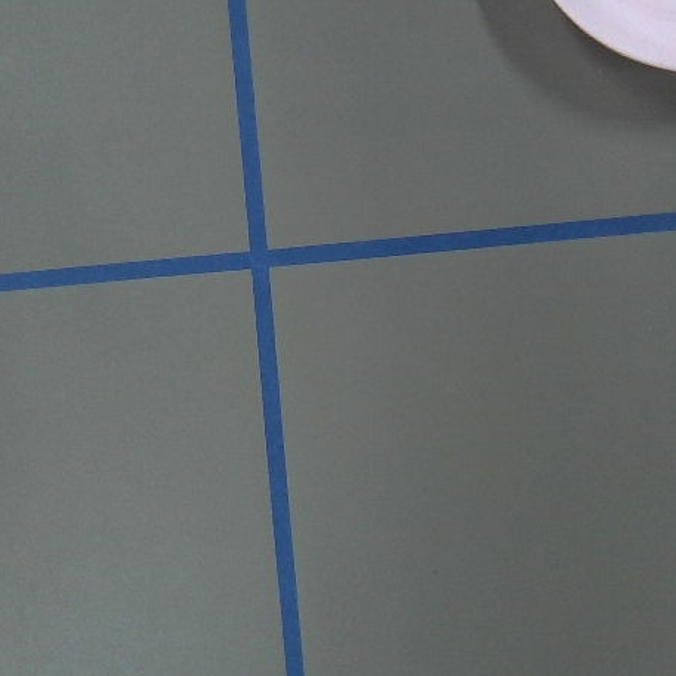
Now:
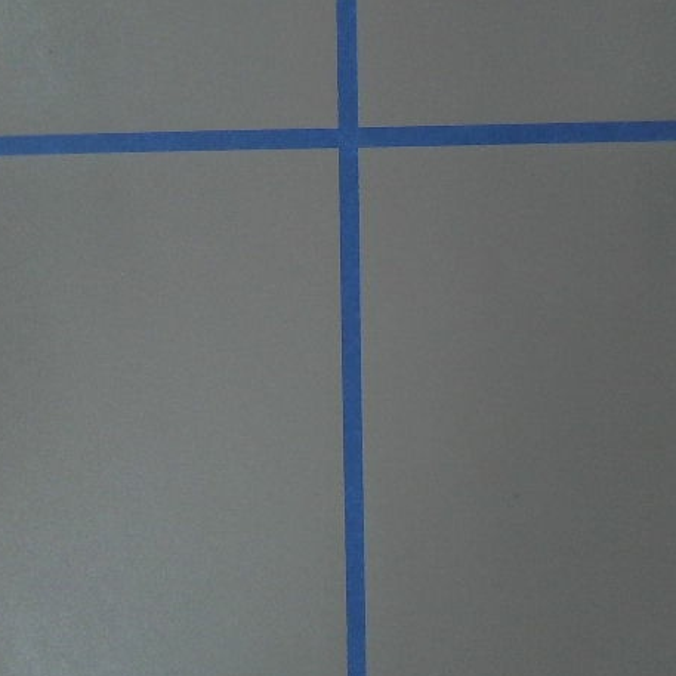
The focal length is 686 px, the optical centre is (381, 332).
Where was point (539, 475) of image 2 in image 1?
[455, 551]
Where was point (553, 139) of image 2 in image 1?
[441, 248]
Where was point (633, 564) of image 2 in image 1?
[550, 628]
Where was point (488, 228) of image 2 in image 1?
[390, 330]
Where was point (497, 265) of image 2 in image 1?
[401, 362]
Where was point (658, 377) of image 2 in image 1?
[555, 453]
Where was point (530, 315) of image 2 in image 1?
[434, 405]
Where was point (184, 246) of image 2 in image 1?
[117, 365]
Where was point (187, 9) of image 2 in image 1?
[108, 157]
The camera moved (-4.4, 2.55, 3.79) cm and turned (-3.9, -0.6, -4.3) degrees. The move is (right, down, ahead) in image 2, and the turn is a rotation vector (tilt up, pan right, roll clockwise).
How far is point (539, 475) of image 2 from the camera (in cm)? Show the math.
Match in image 1: (455, 551)
Lens distortion: small
With the camera's turn undone = (455, 551) rotated by (3.9, 0.6, 4.3) degrees = (446, 506)
Shift in x = 446 - 539 = -93 px
Pixels from centre = 446 - 381 = 65 px
Depth = (focal length * move right - pixels from centre * move ahead) / shift = (686 * (-4.4) - 65 * 3.79) / (-93) = (-3018.4 - 246.35) / (-93) = -3264.75 / (-93) = 35.1 cm
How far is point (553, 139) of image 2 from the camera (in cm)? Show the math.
Match in image 1: (441, 248)
Lens distortion: small
With the camera's turn undone = (441, 248) rotated by (3.9, 0.6, 4.3) degrees = (457, 205)
Shift in x = 457 - 553 = -96 px
Pixels from centre = 457 - 381 = 76 px
Depth = (focal length * move right - pixels from centre * move ahead) / shift = (686 * (-4.4) - 76 * 3.79) / (-96) = (-3018.4 - 288.04) / (-96) = -3306.44 / (-96) = 34.4 cm
